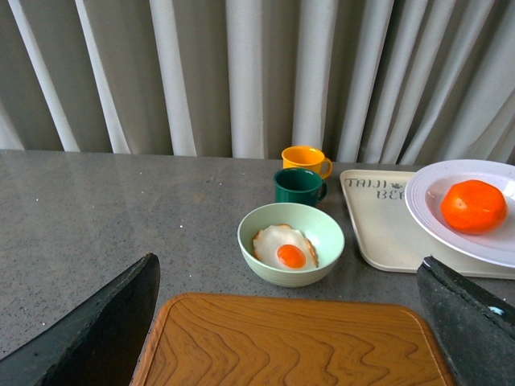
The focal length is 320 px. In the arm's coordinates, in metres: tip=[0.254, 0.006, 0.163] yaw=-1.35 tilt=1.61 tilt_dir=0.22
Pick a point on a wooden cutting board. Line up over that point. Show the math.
Wooden cutting board: pixel (210, 339)
Where the gripper would land: below the image
Gap right in the image ≈ -0.050 m
Gap up in the image ≈ 0.139 m
Image right, in the arm's axes = (cos(yaw), sin(yaw)) = (cos(-1.35), sin(-1.35)) = (0.219, -0.976)
Image up, in the arm's axes = (-sin(yaw), cos(yaw)) = (0.976, 0.219)
Move = gap right · image right + gap up · image up = -0.050 · (0.219, -0.976) + 0.139 · (0.976, 0.219) = (0.125, 0.079) m
Target = tip + move = (0.254, 0.006) + (0.125, 0.079) = (0.379, 0.085) m
Length of the move = √(0.125² + 0.079²) = 0.148 m
Lined up before moving (within 0.02 m)? 0.148 ≥ 0.02, so no
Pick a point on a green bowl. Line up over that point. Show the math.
Green bowl: pixel (317, 225)
Where the gripper would land: below the image
Gap right in the image ≈ 0.079 m
Gap up in the image ≈ 0.293 m
Image right, in the arm's axes = (cos(yaw), sin(yaw)) = (cos(-1.35), sin(-1.35)) = (0.219, -0.976)
Image up, in the arm's axes = (-sin(yaw), cos(yaw)) = (0.976, 0.219)
Move = gap right · image right + gap up · image up = 0.079 · (0.219, -0.976) + 0.293 · (0.976, 0.219) = (0.303, -0.013) m
Target = tip + move = (0.254, 0.006) + (0.303, -0.013) = (0.557, -0.007) m
Length of the move = √(0.303² + (-0.013)²) = 0.303 m
Lined up before moving (within 0.02 m)? 0.303 ≥ 0.02, so no
